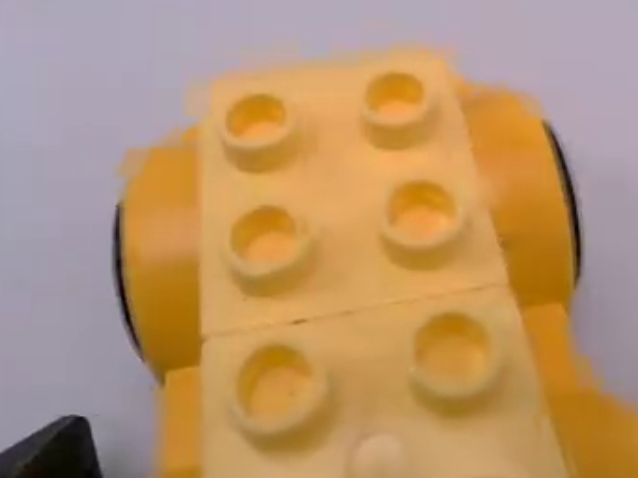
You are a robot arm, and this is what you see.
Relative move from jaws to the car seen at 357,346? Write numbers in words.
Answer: Seven millimetres to the left, then twenty-eight millimetres up, then thirteen millimetres back
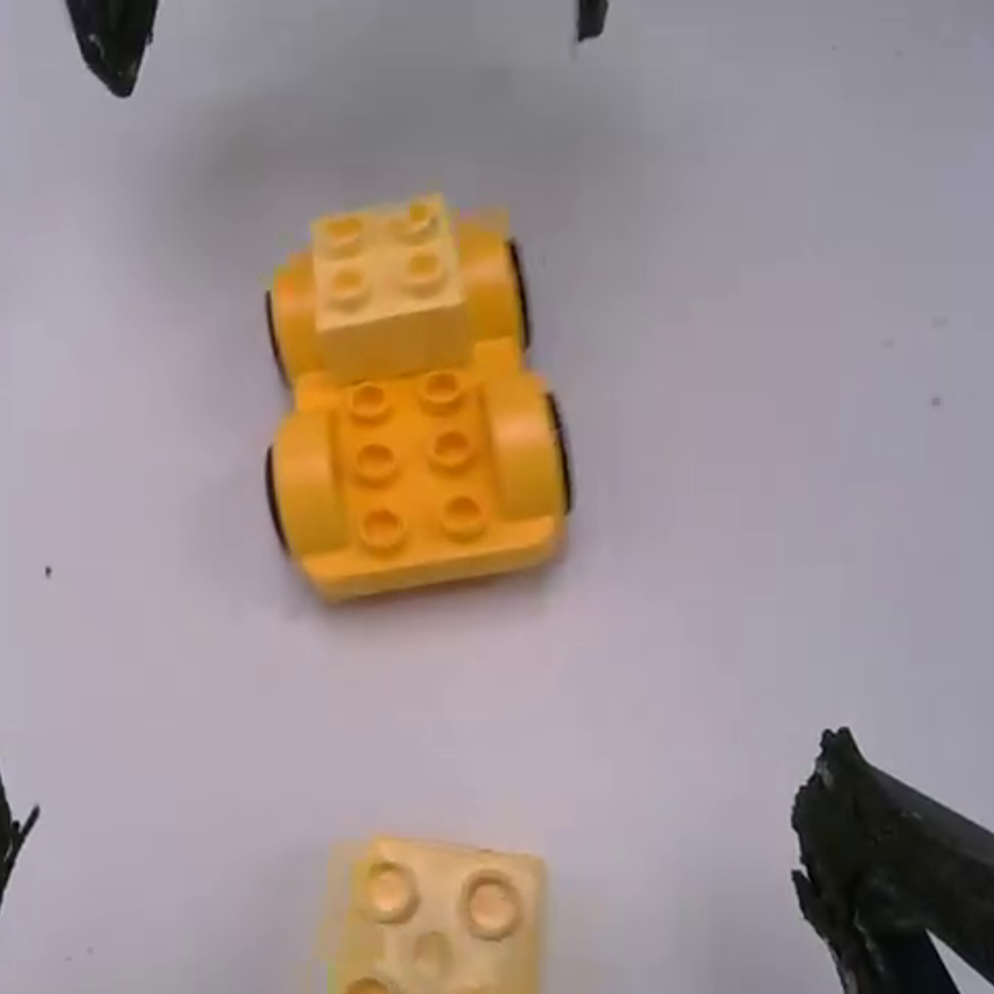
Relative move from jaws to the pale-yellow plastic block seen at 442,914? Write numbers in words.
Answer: Seven millimetres to the right, then thirty-six millimetres down, then twelve millimetres forward
